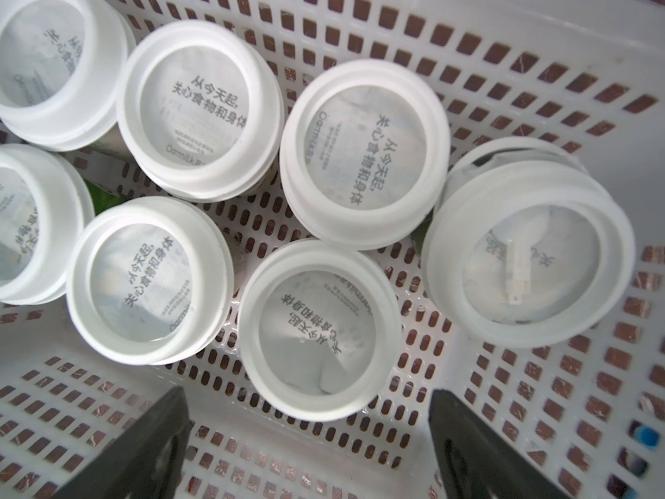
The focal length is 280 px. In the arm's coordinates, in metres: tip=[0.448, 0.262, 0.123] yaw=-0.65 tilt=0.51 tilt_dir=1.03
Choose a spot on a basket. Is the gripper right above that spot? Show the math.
Basket: at (592, 75)
Going straight down, the gripper lands at: (312, 371)
Offset right in the picture ≈ 0.099 m
Offset up in the picture ≈ 0.106 m
Picture right, in the arm's axes = (cos(yaw), sin(yaw)) = (cos(-0.65), sin(-0.65)) = (0.796, -0.605)
Picture up, in the arm's axes = (-sin(yaw), cos(yaw)) = (0.605, 0.796)
Move = offset right × picture right + offset up × picture up = 0.099 × (0.796, -0.605) + 0.106 × (0.605, 0.796) = (0.143, 0.024) m
Target = tip + move = (0.448, 0.262) + (0.143, 0.024) = (0.591, 0.286) m
Distance to move = √(0.143² + 0.024²) = 0.145 m
Lined up (within 0.02 m)? 0.145 ≥ 0.02, so no
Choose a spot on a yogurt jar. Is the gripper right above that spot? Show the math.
Yogurt jar: at (201, 111)
Going straight down, the gripper lands at: (312, 371)
Offset right in the picture ≈ -0.050 m
Offset up in the picture ≈ 0.107 m
Picture right, in the arm's axes = (cos(yaw), sin(yaw)) = (cos(-0.65), sin(-0.65)) = (0.796, -0.605)
Picture up, in the arm's axes = (-sin(yaw), cos(yaw)) = (0.605, 0.796)
Move = offset right × picture right + offset up × picture up = -0.050 × (0.796, -0.605) + 0.107 × (0.605, 0.796) = (0.025, 0.115) m
Target = tip + move = (0.448, 0.262) + (0.025, 0.115) = (0.473, 0.377) m
Distance to move = √(0.025² + 0.115²) = 0.118 m
Lined up (within 0.02 m)? 0.118 ≥ 0.02, so no
